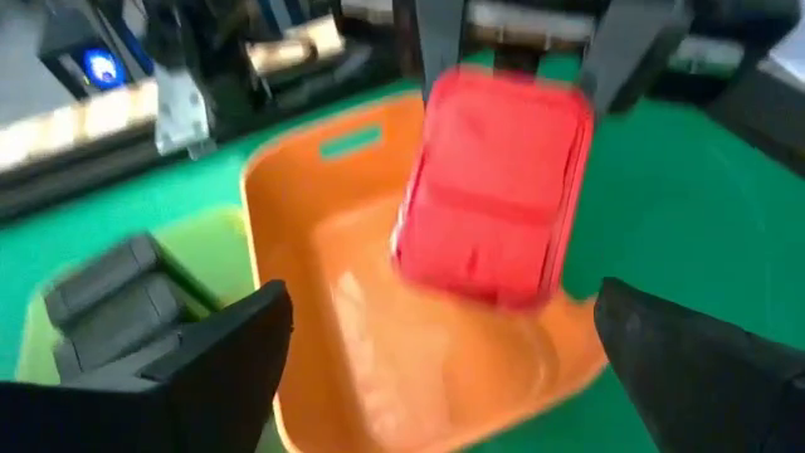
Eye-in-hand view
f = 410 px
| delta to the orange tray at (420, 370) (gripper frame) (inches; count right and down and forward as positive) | [-0.1, 4.1, 4.0] |
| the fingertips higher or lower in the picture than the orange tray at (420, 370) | higher |
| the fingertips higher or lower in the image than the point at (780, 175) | lower |
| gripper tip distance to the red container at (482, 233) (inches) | 0.8 |
